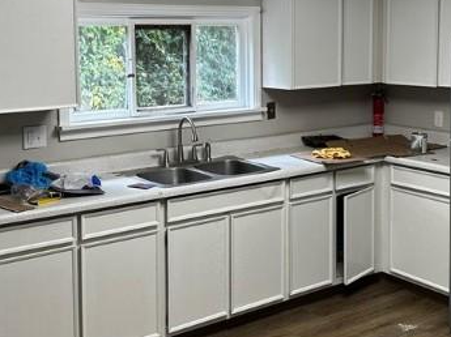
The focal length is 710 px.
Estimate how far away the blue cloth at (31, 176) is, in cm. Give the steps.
Edge pixels: (5, 174), (58, 177)
Real size ≈ 26.1 cm
Apparent size = √((58 - 5)² + (177 - 174)²) = 53 px
Distance from the camera = focal length × real size / apparent size = 710 × 26.1 / 53 = 349.6 cm
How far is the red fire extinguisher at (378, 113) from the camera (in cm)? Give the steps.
Edge pixels: (378, 85), (378, 135)
Real size ≈ 36.2 cm
Apparent size = 135 - 85 = 50 px
Distance from the camera = focal length × real size / apparent size = 710 × 36.2 / 50 = 514.0 cm
